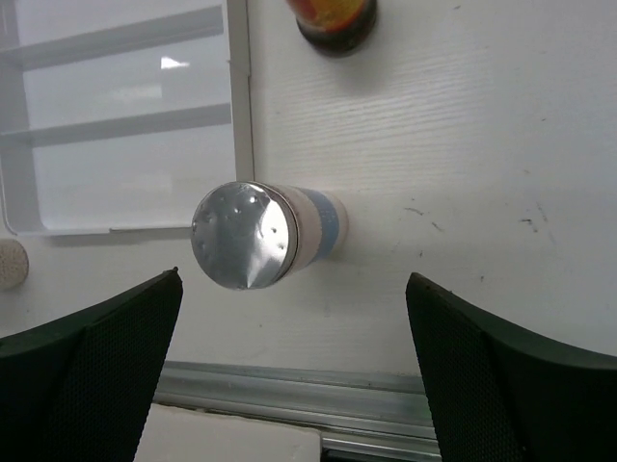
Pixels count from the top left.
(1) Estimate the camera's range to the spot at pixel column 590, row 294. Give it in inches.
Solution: 11.0 inches
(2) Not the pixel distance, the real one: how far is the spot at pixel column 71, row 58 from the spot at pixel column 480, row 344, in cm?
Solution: 46.5 centimeters
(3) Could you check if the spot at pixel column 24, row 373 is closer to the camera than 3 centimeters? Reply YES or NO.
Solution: NO
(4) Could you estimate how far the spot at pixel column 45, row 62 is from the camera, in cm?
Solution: 39.6 centimeters
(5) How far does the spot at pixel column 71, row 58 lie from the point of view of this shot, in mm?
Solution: 387 millimeters
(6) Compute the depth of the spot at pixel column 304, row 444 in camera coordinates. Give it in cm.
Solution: 34.7 centimeters
